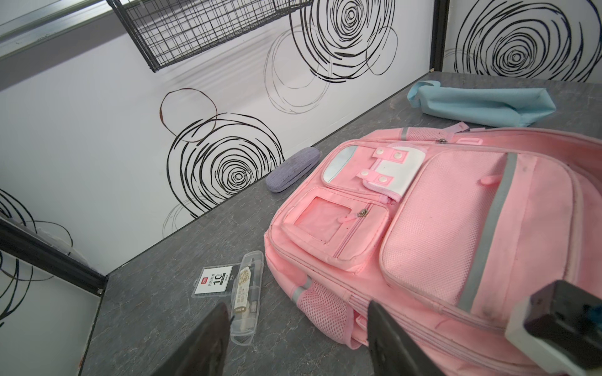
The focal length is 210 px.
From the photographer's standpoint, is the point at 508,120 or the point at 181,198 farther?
the point at 181,198

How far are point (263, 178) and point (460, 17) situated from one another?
0.74 metres

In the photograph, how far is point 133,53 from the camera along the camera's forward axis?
0.41m

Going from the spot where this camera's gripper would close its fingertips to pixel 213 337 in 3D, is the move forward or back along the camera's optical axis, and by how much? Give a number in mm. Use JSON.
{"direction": "back", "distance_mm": 17}

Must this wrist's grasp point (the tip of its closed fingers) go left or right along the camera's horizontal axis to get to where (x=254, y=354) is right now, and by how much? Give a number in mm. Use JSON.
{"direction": "left", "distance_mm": 62}

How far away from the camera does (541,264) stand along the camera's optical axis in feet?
0.57

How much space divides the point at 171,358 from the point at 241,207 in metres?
0.49

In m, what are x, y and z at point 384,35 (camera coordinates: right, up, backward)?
(0.254, 0.430, -0.622)

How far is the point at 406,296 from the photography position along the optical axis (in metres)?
0.19

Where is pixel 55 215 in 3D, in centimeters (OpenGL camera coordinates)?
(-54.7, -5.0, -47.3)

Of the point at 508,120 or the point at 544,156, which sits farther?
the point at 508,120

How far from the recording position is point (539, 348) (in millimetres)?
131

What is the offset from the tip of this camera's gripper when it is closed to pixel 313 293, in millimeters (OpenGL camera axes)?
(19, -66, -164)

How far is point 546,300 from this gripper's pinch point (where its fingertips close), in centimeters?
16.2

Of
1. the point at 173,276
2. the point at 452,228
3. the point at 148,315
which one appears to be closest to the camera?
the point at 452,228

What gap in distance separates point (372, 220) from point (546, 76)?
0.68 m

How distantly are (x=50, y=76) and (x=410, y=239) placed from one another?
0.64 m

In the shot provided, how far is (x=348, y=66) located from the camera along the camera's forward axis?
0.62 m

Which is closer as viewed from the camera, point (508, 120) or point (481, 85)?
point (508, 120)

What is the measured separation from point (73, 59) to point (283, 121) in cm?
42.8

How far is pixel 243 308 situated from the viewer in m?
0.33

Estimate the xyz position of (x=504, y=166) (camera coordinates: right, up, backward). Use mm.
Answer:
(237, 27, -243)

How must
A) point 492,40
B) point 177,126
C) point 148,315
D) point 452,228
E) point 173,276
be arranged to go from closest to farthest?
point 452,228
point 148,315
point 173,276
point 177,126
point 492,40

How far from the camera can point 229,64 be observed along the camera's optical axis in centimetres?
49.2

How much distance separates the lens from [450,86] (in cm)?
60.6

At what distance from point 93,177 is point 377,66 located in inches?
31.61

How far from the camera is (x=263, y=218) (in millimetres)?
484
